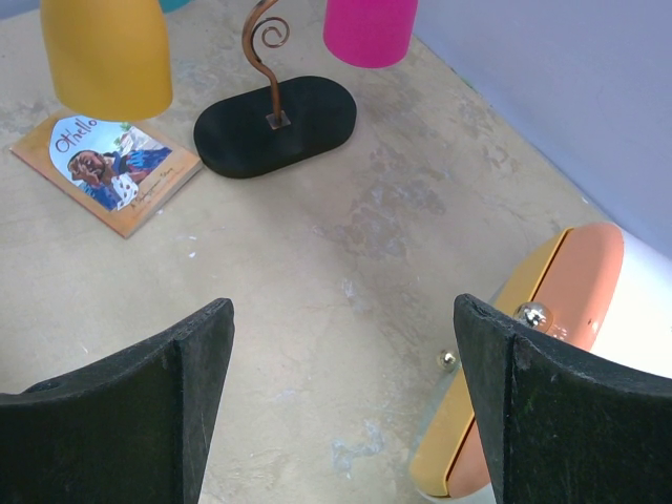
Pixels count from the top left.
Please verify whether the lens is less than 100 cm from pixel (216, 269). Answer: yep
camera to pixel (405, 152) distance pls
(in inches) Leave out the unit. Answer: 22.1
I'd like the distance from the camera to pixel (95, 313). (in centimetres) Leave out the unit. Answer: 43.5
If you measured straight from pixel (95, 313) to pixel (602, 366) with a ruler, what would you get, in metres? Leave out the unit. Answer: 0.476
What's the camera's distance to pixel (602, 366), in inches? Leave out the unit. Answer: 3.2
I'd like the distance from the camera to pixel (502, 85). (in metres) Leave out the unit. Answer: 0.603
